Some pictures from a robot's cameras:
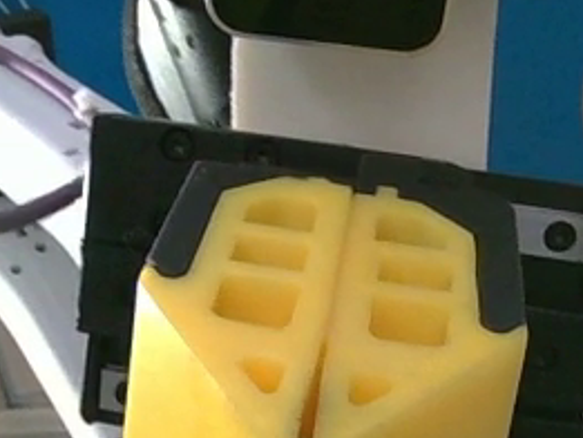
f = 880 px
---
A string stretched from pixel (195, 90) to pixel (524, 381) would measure 12.2 cm.
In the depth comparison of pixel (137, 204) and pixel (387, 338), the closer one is pixel (387, 338).
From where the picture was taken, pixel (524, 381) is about 16.0 cm away.
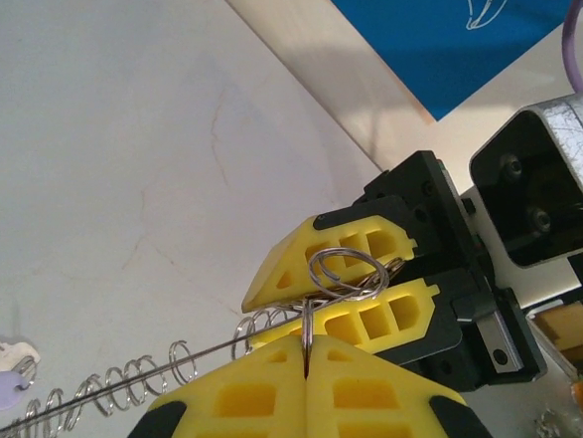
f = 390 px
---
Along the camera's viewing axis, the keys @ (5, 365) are 25.4 cm out.
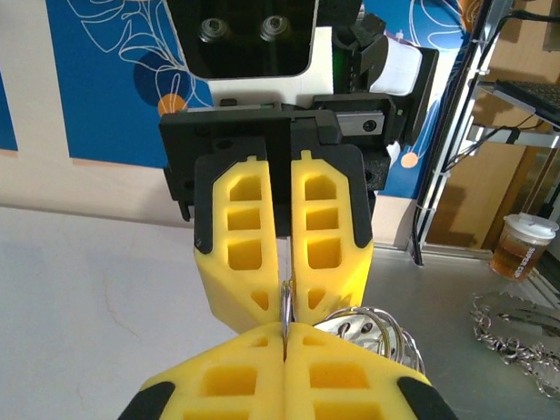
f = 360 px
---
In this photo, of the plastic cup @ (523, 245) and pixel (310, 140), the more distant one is the plastic cup @ (523, 245).
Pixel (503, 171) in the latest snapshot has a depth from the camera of 97.8 cm.
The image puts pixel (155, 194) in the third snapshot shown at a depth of 81.0 cm.
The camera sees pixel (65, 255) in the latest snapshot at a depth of 68.0 cm.
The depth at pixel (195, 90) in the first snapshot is 23.8 cm.
